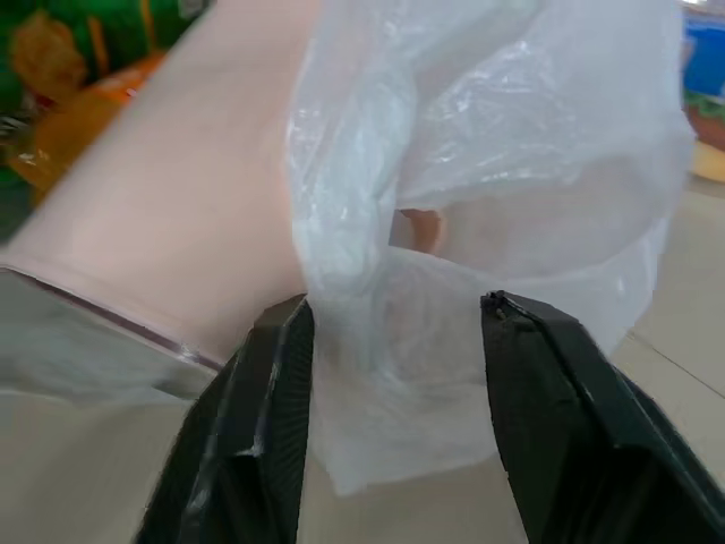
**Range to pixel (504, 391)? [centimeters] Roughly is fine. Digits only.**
8

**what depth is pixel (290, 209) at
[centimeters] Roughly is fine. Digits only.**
9

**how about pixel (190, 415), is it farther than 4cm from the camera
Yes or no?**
Yes

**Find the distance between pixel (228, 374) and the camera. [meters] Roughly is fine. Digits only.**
0.07

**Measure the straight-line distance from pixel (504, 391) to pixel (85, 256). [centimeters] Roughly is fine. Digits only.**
9

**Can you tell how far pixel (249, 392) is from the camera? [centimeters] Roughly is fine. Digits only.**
6

